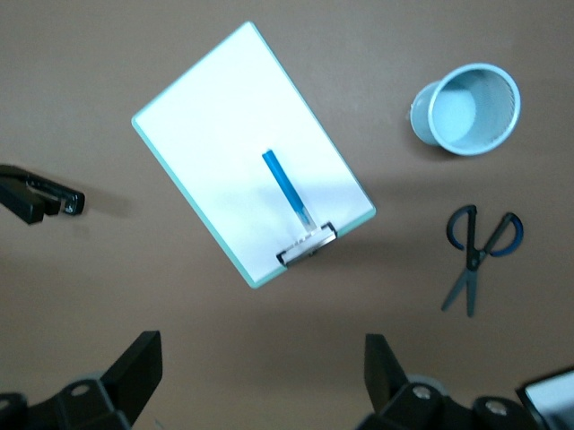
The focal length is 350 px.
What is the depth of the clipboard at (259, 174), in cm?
48.8
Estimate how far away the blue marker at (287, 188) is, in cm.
48.8
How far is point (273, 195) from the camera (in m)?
0.498
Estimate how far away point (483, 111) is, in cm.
41.1
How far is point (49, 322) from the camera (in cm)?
60.0
